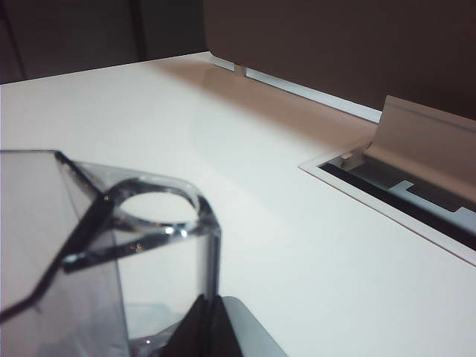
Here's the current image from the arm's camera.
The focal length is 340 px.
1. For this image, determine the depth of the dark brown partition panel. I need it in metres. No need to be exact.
Roughly 0.39 m from the viewpoint.
